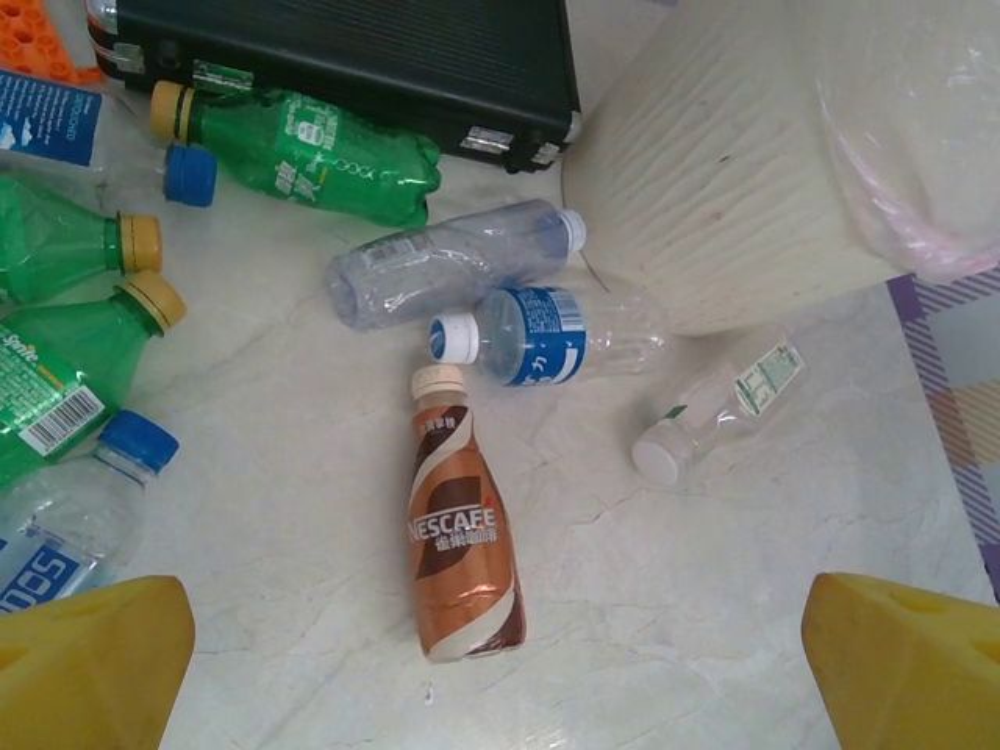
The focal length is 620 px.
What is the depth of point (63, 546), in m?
0.247
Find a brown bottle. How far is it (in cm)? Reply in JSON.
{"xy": [471, 608], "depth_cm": 31.0}
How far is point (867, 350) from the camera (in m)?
0.618
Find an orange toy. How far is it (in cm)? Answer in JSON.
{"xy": [33, 50], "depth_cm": 32.6}
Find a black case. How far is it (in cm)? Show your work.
Position in the image: (474, 74)
Edge pixels: (127, 85), (575, 85)
Size in the image = 575 - 127 = 448 px
Real size: about 28.3 cm
Distance = focal length * real size / size in the image = 620 * 28.3 / 448 = 39.2 cm
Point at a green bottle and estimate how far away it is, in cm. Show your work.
Position in the image: (292, 147)
Edge pixels: (277, 195), (309, 99)
Size in the image = sqrt((309 - 277)^2 + (195 - 99)^2) = 101 px
Real size: about 5.7 cm
Distance = focal length * real size / size in the image = 620 * 5.7 / 101 = 35.0 cm
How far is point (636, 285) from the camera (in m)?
0.461
